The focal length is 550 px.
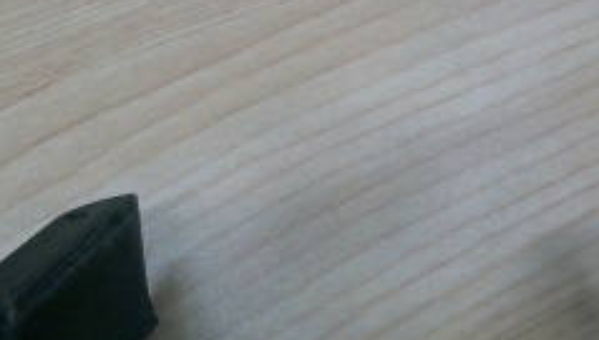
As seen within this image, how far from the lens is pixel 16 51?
154 millimetres

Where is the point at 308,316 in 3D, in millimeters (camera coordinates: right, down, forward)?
(2, 31, 114)

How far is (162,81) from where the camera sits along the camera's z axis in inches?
5.78

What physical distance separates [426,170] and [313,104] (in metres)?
0.03

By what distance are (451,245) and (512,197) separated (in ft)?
0.07

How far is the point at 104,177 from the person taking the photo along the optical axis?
13.3cm

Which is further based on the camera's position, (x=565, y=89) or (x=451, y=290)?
(x=565, y=89)

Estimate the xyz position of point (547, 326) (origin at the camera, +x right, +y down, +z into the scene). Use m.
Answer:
(0.053, 0.033, 0.111)

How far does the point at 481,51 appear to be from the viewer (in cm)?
14.8

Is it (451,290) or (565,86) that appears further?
(565,86)

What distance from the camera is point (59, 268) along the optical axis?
0.236 ft

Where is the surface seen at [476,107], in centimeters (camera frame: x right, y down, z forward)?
(4.6, -1.6, 13.9)

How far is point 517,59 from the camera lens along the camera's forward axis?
14.6 cm

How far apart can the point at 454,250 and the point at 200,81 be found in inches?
3.05

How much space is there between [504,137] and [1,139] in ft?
0.41

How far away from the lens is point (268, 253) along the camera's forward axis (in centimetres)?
12.2

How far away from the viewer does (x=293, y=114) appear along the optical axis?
140 millimetres

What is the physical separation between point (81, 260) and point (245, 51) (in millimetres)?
89

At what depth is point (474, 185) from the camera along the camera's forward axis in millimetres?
128

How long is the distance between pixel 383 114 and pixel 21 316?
9.8 cm
